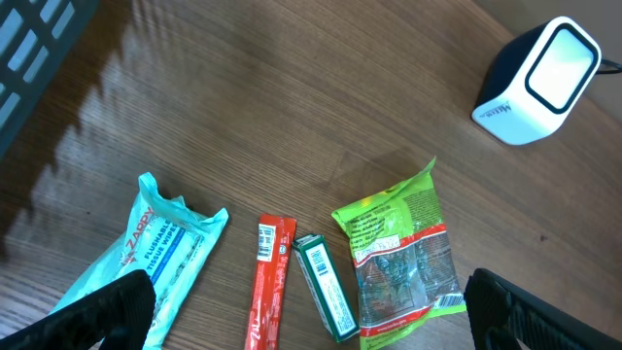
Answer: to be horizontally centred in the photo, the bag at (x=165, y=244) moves right.
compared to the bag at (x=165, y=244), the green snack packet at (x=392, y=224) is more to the right in this shot.
